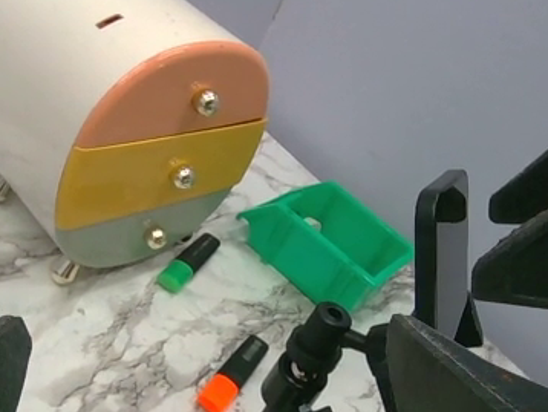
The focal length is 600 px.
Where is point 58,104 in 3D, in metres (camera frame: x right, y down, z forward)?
(-0.162, -0.076, 0.447)

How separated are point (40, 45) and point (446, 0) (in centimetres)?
51.9

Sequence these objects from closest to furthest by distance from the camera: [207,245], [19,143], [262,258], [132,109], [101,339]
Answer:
1. [132,109]
2. [19,143]
3. [101,339]
4. [207,245]
5. [262,258]

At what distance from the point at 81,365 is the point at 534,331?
1.853ft

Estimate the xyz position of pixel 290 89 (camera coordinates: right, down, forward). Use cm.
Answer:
(2.4, -18.2, 96.8)

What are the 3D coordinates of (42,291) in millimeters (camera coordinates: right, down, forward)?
(-216, 80, 542)

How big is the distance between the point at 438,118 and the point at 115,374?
0.54 metres

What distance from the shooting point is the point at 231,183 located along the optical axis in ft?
2.04

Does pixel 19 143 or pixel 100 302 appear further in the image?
pixel 100 302

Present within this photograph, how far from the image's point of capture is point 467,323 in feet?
0.92

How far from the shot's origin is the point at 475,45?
0.77m

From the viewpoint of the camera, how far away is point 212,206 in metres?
0.63

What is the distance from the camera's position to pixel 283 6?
94.5 cm

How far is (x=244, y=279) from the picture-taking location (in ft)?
2.21

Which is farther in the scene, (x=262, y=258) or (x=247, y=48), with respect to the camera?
(x=262, y=258)

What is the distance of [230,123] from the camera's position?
55.5 cm

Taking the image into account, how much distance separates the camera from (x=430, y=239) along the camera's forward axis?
217mm

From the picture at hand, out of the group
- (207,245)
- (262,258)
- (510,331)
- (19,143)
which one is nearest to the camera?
(19,143)

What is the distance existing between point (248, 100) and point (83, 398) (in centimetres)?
29.9

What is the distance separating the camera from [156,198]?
1.771 feet

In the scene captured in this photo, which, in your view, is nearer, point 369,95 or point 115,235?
point 115,235

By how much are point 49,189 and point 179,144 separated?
11.5cm

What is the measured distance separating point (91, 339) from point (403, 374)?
17.44 inches
